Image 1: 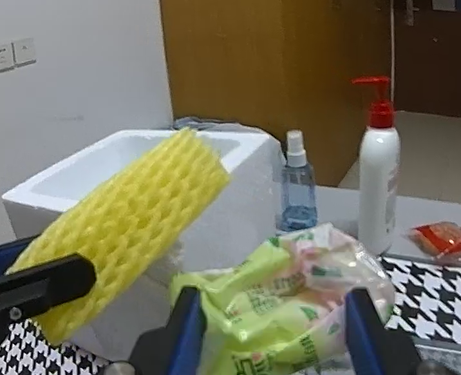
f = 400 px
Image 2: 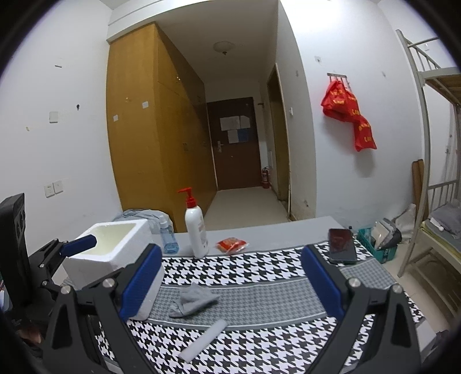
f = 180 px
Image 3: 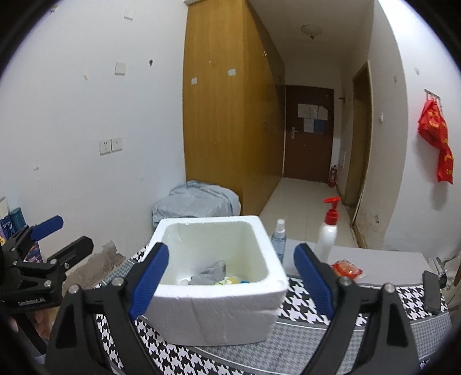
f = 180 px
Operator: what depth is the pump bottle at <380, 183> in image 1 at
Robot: ~15 in
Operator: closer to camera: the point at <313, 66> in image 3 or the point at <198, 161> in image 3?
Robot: The point at <198, 161> in image 3
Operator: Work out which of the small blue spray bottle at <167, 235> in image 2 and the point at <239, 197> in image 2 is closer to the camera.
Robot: The small blue spray bottle at <167, 235> in image 2
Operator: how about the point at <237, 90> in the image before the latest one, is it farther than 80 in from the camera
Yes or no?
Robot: Yes
